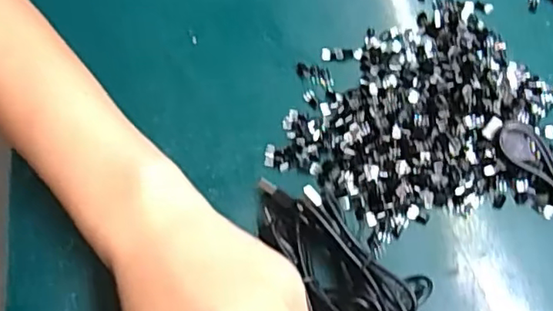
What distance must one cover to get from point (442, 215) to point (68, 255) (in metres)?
0.20

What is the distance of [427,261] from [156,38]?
0.22 m

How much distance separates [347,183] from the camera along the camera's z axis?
331 millimetres

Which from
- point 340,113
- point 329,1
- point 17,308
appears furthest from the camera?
point 329,1

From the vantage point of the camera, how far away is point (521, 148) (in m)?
0.33

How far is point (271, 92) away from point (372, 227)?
105 millimetres

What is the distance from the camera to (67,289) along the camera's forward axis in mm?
316

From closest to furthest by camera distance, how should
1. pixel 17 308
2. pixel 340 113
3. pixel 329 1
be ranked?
pixel 17 308, pixel 340 113, pixel 329 1

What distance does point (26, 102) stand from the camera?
0.29m

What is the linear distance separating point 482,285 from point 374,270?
69 millimetres

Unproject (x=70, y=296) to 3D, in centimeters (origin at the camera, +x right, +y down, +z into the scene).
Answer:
(-10.2, 7.1, 31.4)

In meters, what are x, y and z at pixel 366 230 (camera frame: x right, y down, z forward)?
(0.050, 0.041, 0.321)

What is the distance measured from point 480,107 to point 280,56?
0.416 ft

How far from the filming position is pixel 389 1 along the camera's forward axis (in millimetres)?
394

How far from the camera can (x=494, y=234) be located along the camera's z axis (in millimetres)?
319

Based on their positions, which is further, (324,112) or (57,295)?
(324,112)

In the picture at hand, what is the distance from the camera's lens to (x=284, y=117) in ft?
1.16

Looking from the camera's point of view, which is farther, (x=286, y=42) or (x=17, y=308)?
(x=286, y=42)

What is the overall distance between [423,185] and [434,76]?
0.239 ft

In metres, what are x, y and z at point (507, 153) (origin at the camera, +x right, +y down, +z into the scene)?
(0.131, -0.001, 0.326)

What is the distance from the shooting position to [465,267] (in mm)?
310

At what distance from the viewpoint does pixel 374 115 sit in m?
0.35
